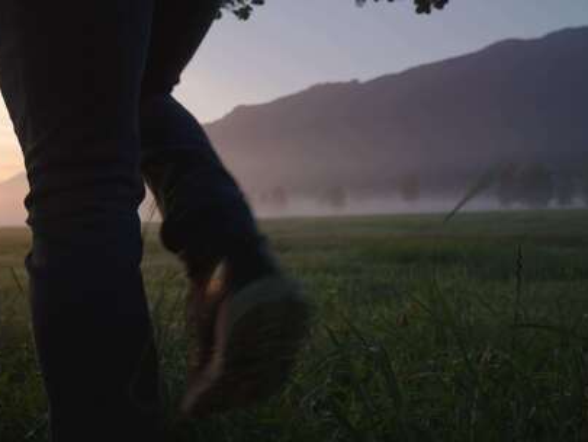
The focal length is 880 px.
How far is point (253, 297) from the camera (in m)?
1.273
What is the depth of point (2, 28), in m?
1.275
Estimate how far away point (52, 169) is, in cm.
127.6
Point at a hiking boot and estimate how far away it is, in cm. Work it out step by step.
Position in the image: (241, 330)
Endpoints: (222, 410), (262, 243)
Span in the image = √((262 − 222)² + (410 − 243)²) = 172 px
Physical span ≈ 25.0 cm
Depth = focal length × physical span / span in the image = 880 × 25.0 / 172 = 127.9 cm
